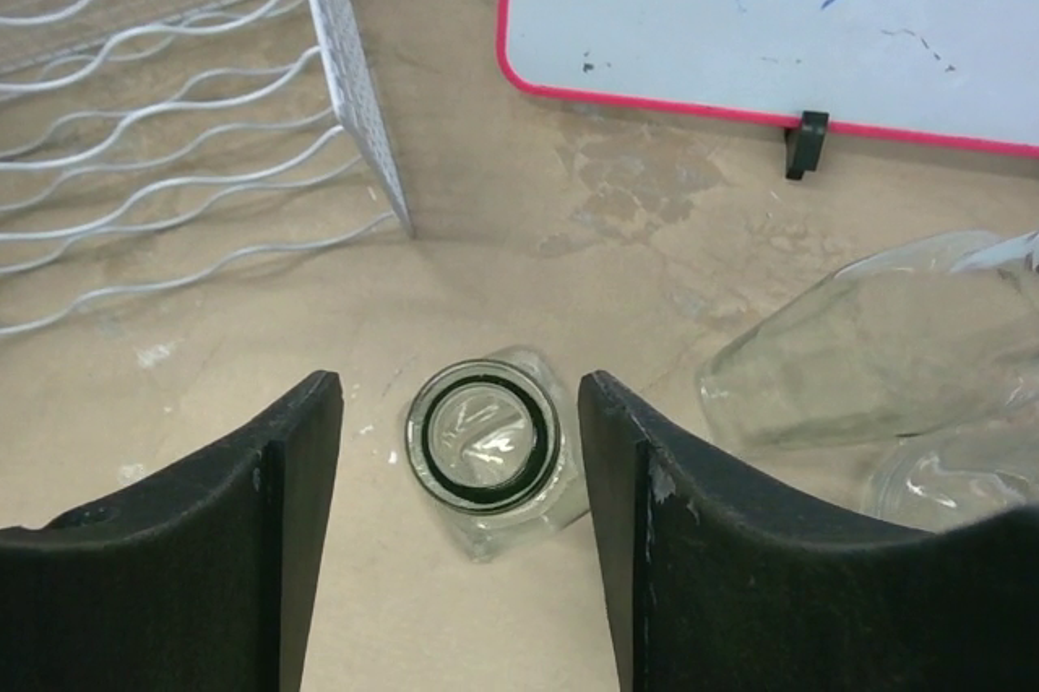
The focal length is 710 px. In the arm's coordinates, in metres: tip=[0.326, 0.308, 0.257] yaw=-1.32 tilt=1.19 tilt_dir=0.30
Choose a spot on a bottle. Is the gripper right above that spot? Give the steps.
Bottle: at (926, 341)
Where the gripper would land: (511, 471)
Gap right in the picture: about 0.118 m
Gap up in the picture: about 0.017 m
Picture right, in the arm's axes = (cos(yaw), sin(yaw)) = (cos(-1.32), sin(-1.32)) = (0.248, -0.969)
Picture up, in the arm's axes = (-sin(yaw), cos(yaw)) = (0.969, 0.248)
Move = gap right * picture right + gap up * picture up = 0.118 * (0.248, -0.969) + 0.017 * (0.969, 0.248) = (0.046, -0.110) m
Goal = tip + move = (0.326, 0.308) + (0.046, -0.110) = (0.372, 0.198) m
Length of the move = sqrt(0.046^2 + (-0.110)^2) = 0.119 m
Lined up (within 0.02 m)? 0.119 >= 0.02, so no
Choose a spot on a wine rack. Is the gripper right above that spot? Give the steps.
Wine rack: at (122, 51)
Where the gripper would land: (511, 471)
Gap right in the picture: about -0.254 m
Gap up in the picture: about 0.271 m
Picture right, in the arm's axes = (cos(yaw), sin(yaw)) = (cos(-1.32), sin(-1.32)) = (0.248, -0.969)
Picture up, in the arm's axes = (-sin(yaw), cos(yaw)) = (0.969, 0.248)
Move = gap right * picture right + gap up * picture up = -0.254 * (0.248, -0.969) + 0.271 * (0.969, 0.248) = (0.200, 0.313) m
Goal = tip + move = (0.326, 0.308) + (0.200, 0.313) = (0.526, 0.621) m
Length of the move = sqrt(0.200^2 + 0.313^2) = 0.371 m
Lined up (within 0.02 m)? 0.371 >= 0.02, so no
